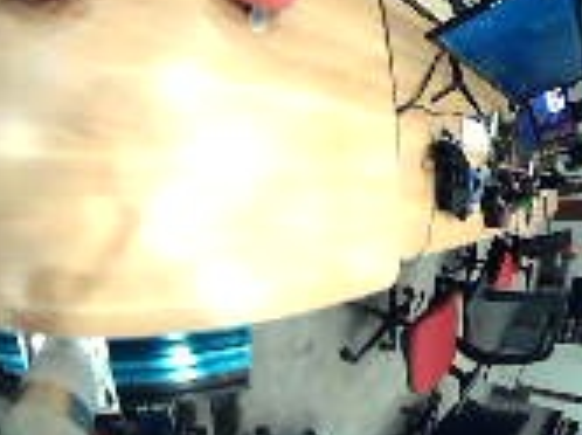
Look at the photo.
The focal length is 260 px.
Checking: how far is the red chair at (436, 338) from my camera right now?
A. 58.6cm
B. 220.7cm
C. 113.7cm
C
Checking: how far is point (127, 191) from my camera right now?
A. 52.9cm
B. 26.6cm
B
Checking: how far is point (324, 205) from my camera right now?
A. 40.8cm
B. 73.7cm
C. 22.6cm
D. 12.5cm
A
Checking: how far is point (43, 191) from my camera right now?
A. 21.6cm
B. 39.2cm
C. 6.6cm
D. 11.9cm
A
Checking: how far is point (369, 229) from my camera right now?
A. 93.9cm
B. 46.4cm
B
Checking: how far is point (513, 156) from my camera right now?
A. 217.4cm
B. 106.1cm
B
